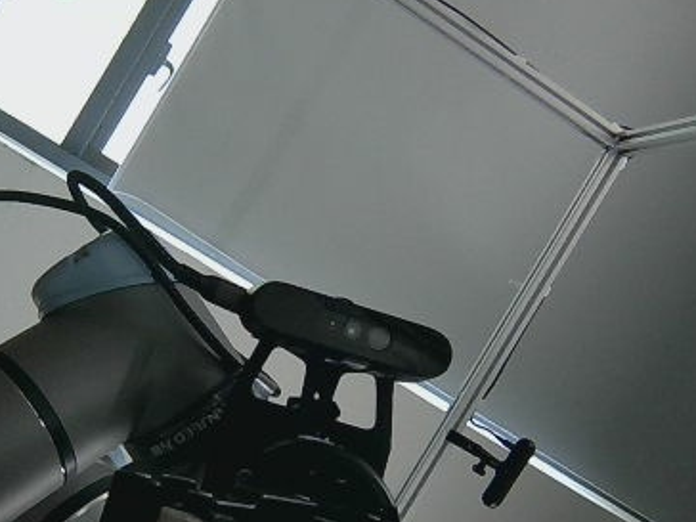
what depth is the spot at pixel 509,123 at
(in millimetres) 2714 millimetres.
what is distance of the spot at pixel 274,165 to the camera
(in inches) 100.8 inches.
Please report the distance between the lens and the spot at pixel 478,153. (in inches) 106.1 inches.
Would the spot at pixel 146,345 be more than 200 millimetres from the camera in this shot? Yes.
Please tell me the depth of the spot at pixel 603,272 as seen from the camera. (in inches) 110.8 inches.
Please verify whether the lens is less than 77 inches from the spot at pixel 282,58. No.
